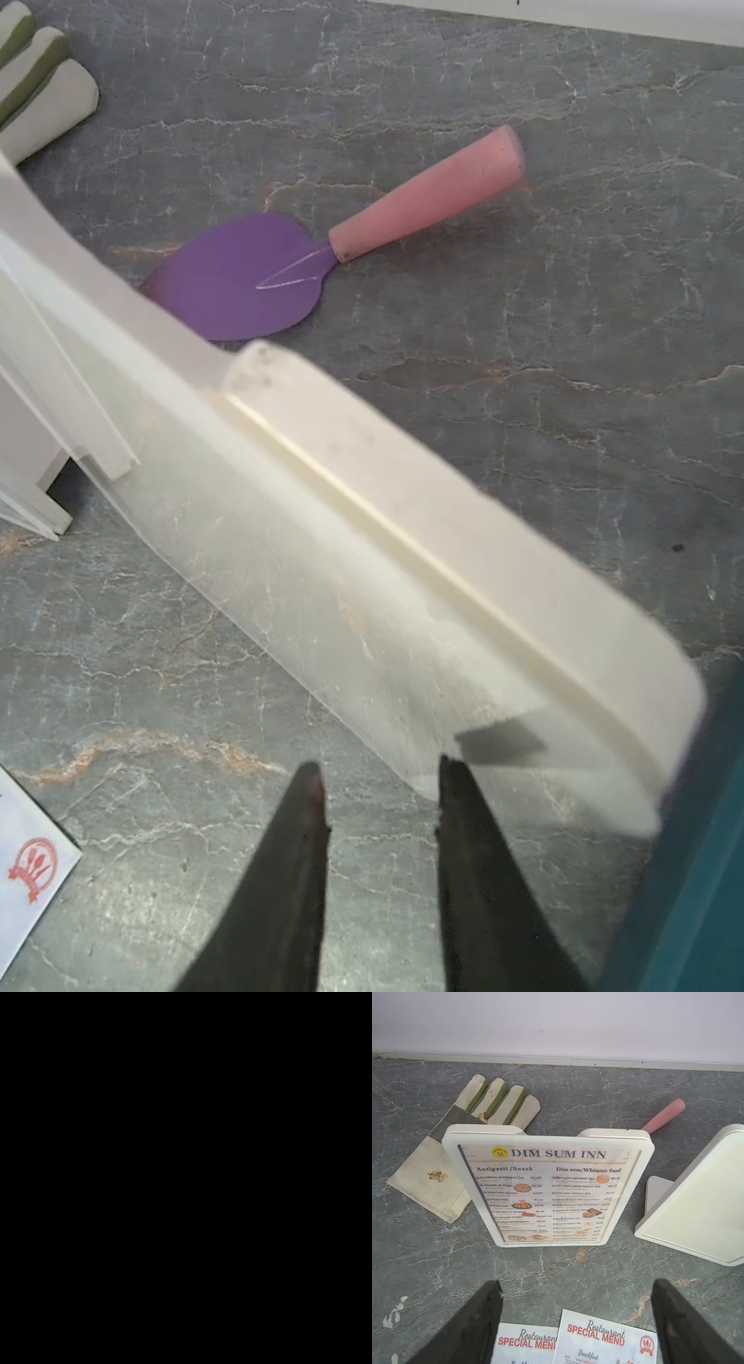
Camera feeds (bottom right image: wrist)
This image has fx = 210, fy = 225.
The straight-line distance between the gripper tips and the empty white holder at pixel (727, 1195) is 0.215 m.
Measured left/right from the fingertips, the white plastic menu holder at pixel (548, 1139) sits 0.018 m to the left.
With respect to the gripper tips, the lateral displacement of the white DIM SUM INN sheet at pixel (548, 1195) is 0.024 m to the left.
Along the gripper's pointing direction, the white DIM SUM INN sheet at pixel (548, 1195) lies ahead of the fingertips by 0.127 m.
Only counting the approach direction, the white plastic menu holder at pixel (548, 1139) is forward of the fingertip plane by 0.097 m.
